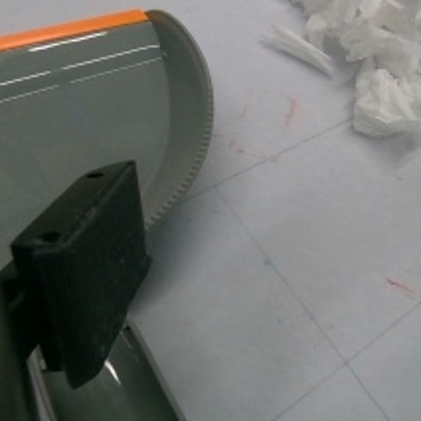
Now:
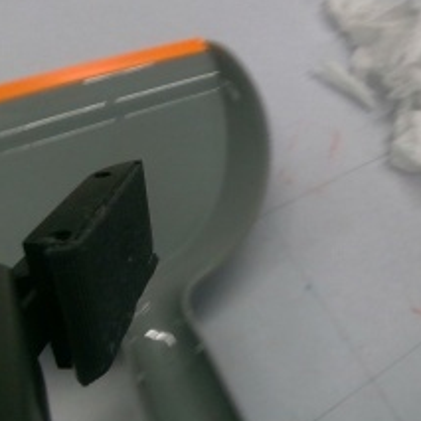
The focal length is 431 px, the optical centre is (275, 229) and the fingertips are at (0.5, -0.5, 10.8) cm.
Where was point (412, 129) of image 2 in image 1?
[373, 87]
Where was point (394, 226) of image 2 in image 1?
[362, 193]
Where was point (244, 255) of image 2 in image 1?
[189, 231]
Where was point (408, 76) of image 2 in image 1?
[365, 33]
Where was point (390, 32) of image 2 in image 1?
out of view
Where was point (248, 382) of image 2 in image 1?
[196, 374]
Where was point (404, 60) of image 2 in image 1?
[360, 17]
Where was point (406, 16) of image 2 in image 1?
out of view
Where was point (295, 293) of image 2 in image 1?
[251, 270]
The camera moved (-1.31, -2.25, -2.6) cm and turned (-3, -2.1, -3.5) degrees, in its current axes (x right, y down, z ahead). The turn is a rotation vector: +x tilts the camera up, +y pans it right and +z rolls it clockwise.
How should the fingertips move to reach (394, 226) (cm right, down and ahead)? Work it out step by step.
In image 1: (362, 193)
Lens distortion: small
Corrected for the turn = (362, 193) rotated by (3, 2.1, 3.5) degrees = (382, 176)
Disparity in y = 176 - 226 = -50 px
Pixels from centre = 176 - 229 = -53 px
Depth = (focal length × move down - pixels from centre × move ahead) / disparity = (431 × (-2.25) - (-53) × (-2.6)) / (-50) = (-969.75 - 137.8) / (-50) = -1107.55 / (-50) = 22.2 cm
Right of the camera = (x - centre x) × depth / focal length = (394 - 275) × 22.2 / 431 = 6.1 cm
Down from the camera = (y - centre y) × depth / focal length = (226 - 229) × 22.2 / 431 = -0.2 cm
Offset = (right, down, depth) - fingertips = (6.1, -0.2, 22.2) - (0.5, -0.5, 10.8) = (5.6, 0.3, 11.4) cm
Would closing now pinch that exact spot? no
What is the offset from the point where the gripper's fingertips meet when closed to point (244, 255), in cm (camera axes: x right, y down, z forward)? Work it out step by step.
In image 1: (189, 231)
Lens distortion: small
Corrected for the turn = (189, 231) rotated by (3, 2.1, 3.5) degrees = (206, 204)
Disparity in y = 204 - 255 = -51 px
Pixels from centre = 204 - 229 = -25 px
Depth = (focal length × move down - pixels from centre × move ahead) / disparity = (431 × (-2.25) - (-25) × (-2.6)) / (-51) = (-969.75 - 65) / (-51) = -1034.75 / (-51) = 20.3 cm
Right of the camera = (x - centre x) × depth / focal length = (244 - 275) × 20.3 / 431 = -1.5 cm
Down from the camera = (y - centre y) × depth / focal length = (255 - 229) × 20.3 / 431 = 1.2 cm
Offset = (right, down, depth) - fingertips = (-1.5, 1.2, 20.3) - (0.5, -0.5, 10.8) = (-2.0, 1.7, 9.5) cm
Would closing now pinch that exact spot? no
